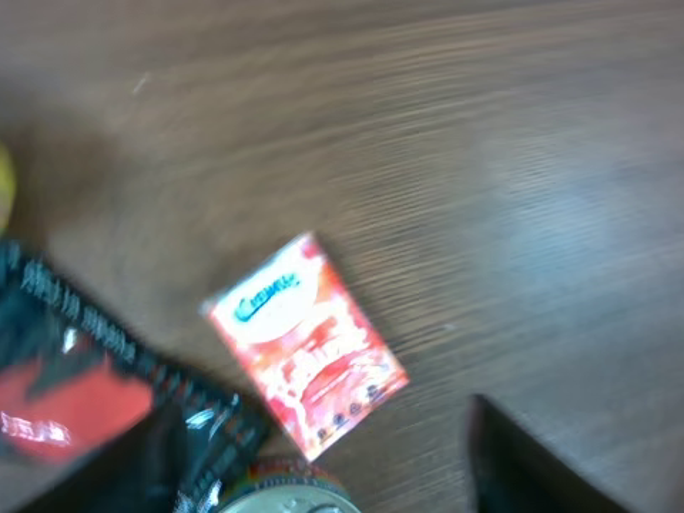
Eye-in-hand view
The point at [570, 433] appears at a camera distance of 23.4 centimeters.
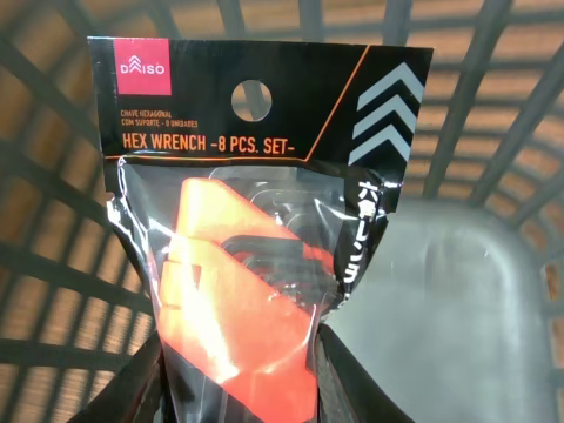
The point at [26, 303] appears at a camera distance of 15.3 centimeters.
